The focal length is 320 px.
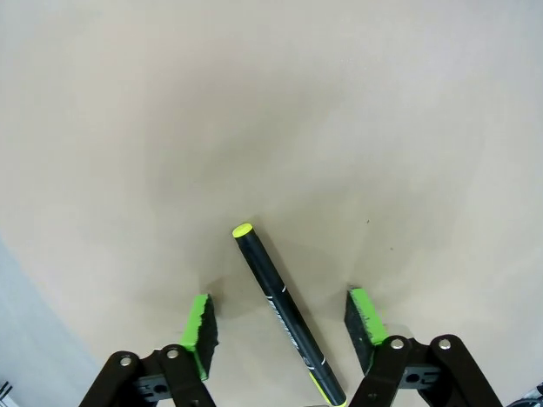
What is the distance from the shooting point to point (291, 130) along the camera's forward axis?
4.90 inches

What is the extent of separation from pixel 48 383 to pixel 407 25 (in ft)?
1.251

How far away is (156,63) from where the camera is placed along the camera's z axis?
119 mm

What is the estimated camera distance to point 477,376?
0.071 m

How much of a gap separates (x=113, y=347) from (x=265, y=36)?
20.1 centimetres

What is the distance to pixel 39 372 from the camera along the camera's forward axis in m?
0.207

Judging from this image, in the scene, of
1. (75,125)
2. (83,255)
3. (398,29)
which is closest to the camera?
(398,29)

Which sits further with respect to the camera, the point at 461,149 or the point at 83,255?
the point at 83,255

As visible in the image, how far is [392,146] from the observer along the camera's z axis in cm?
12.3

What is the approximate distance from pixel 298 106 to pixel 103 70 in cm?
9.0

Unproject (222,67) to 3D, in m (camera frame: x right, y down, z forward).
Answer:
(-0.020, -0.055, 0.118)

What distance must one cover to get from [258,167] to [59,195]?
4.30 inches

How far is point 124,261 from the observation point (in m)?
0.151

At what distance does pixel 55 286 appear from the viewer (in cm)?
16.4

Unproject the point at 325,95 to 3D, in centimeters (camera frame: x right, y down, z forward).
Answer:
(2.2, -4.3, 11.9)

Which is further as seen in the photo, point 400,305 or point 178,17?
point 400,305

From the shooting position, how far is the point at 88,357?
0.606ft

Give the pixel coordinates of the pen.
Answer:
(280, 314)
